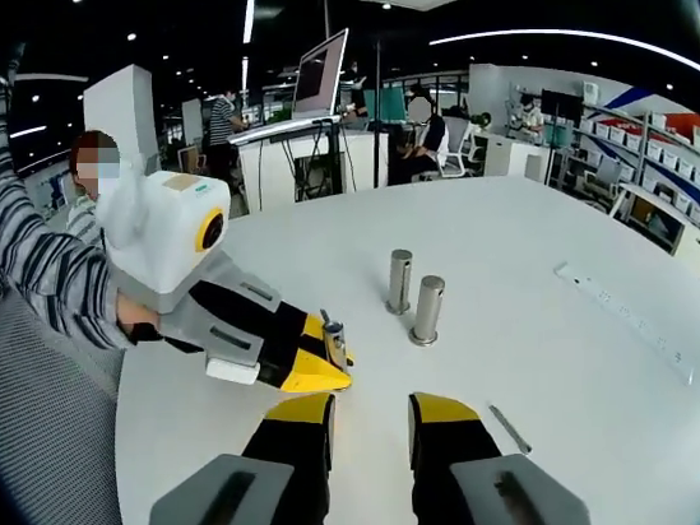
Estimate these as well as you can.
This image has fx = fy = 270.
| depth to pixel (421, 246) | 38.8cm. |
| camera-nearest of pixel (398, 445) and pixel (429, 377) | Pixel (398, 445). |
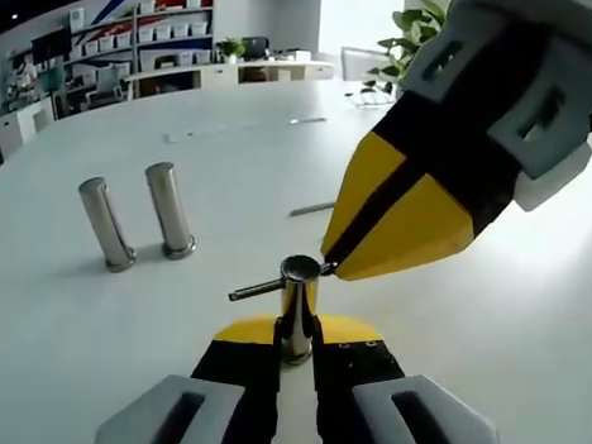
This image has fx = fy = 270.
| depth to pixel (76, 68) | 292.2cm. |
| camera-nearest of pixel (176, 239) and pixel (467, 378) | Pixel (467, 378). |
